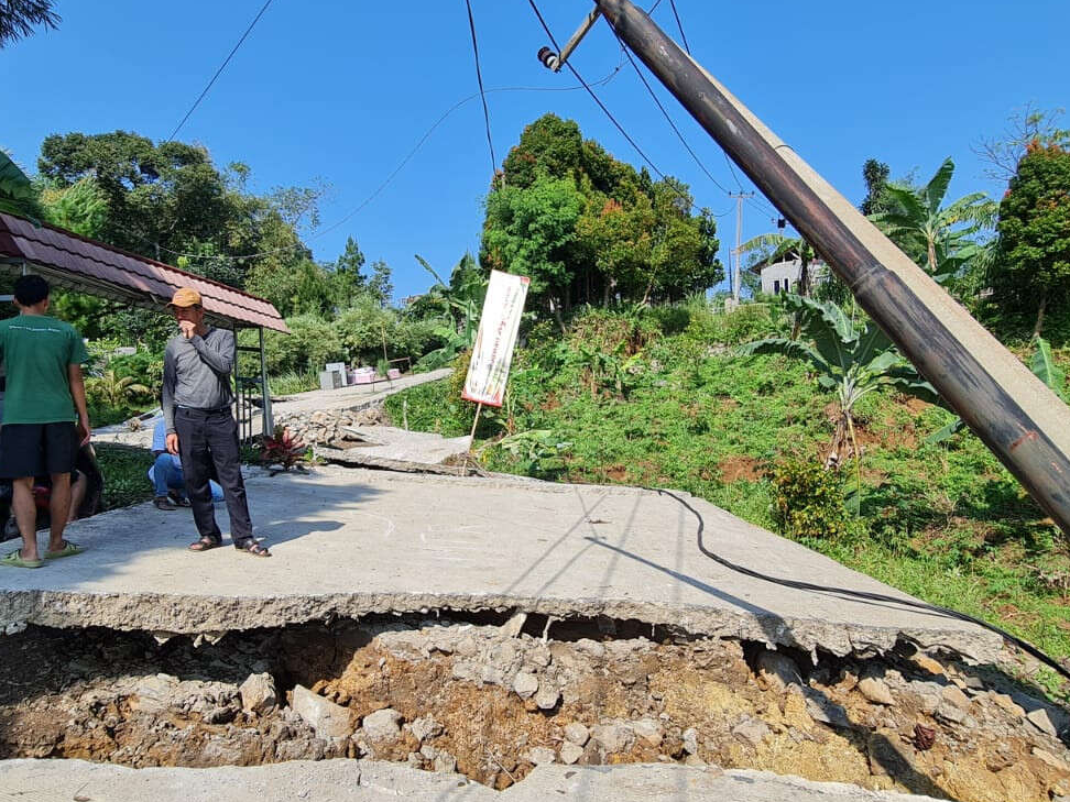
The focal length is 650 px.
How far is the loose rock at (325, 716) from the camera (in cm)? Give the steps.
Opposite edges: (288, 699), (353, 731)
Physical size ~ 30.9 cm
Size in pixels = sqrt((353 - 288)**2 + (731 - 699)**2) = 72 px
Distance from the camera = focal length * physical size / size in pixels = 650 * 30.9 / 72 = 279.0 cm
